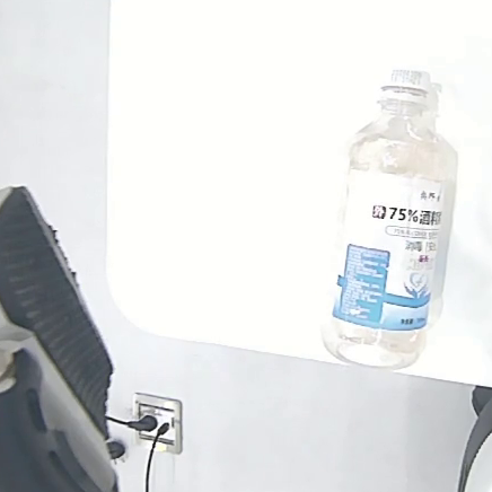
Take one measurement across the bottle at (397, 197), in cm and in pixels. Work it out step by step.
Physical span ≈ 17.8 cm
Edges: (373, 366), (416, 71)
Span in the image = sqrt((416 - 373)^2 + (366 - 71)^2) = 298 px
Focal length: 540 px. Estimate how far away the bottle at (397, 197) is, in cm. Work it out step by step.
Distance from the camera = focal length * physical span / span in the image = 540 * 17.8 / 298 = 32.3 cm
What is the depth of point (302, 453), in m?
1.04
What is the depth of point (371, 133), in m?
0.33
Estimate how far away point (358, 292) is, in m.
0.32
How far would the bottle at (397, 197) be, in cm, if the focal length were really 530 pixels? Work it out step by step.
Distance from the camera = focal length * physical span / span in the image = 530 * 17.8 / 298 = 31.7 cm
